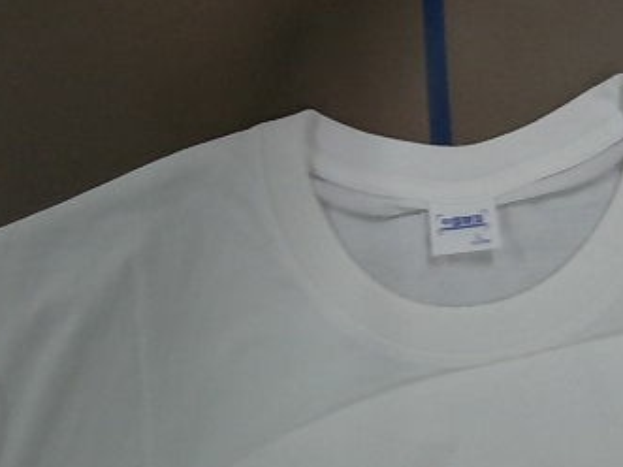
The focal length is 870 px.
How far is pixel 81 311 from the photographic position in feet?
1.357

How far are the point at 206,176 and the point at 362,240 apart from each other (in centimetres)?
8.1

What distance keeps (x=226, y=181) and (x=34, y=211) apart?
0.094m

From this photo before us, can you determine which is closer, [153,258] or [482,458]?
[482,458]

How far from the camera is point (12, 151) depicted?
43.4cm

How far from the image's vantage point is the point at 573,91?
1.305 ft

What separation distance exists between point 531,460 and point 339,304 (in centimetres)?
10.5

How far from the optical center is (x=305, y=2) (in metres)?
0.424

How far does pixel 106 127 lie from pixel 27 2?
8.2 cm

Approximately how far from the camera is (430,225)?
0.394 m

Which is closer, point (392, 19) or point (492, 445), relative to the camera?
point (492, 445)

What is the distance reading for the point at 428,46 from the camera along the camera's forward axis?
1.349 feet

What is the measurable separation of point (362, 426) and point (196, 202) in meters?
0.127

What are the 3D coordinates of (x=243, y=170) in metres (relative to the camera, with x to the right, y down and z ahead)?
(-0.032, -0.030, 0.415)

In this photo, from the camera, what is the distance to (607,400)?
37.3cm

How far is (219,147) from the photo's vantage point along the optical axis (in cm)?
41.8

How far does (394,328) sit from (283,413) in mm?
61

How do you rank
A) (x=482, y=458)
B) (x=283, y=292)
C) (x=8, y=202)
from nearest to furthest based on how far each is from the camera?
(x=482, y=458), (x=283, y=292), (x=8, y=202)

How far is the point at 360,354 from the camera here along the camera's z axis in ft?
1.287

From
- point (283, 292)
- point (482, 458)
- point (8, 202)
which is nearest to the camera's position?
point (482, 458)

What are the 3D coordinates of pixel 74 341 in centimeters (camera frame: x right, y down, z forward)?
(-10.7, 4.9, 41.2)

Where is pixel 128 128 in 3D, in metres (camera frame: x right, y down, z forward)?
(-0.088, -0.051, 0.427)

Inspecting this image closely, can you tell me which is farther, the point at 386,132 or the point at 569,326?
the point at 386,132
